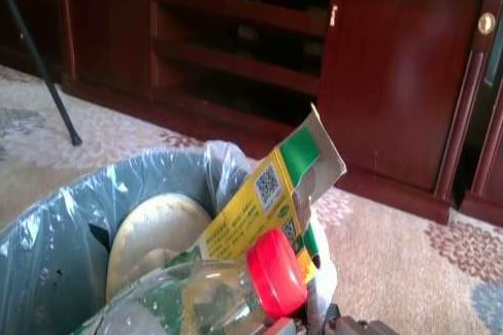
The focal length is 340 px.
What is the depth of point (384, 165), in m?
1.187
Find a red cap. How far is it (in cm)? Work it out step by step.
Pixel: (275, 271)
Endpoints: (252, 283), (299, 264)
Size in pixels = √((299 - 252)² + (283 - 264)²) = 51 px
True size ≈ 2.4 cm
Distance = focal length · true size / size in pixels = 340 · 2.4 / 51 = 16.0 cm
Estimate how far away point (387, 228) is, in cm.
105.4
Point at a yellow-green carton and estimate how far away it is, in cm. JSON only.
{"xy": [265, 193], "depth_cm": 22.2}
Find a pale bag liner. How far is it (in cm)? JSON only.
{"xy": [55, 249], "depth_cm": 23.1}
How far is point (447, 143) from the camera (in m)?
1.091
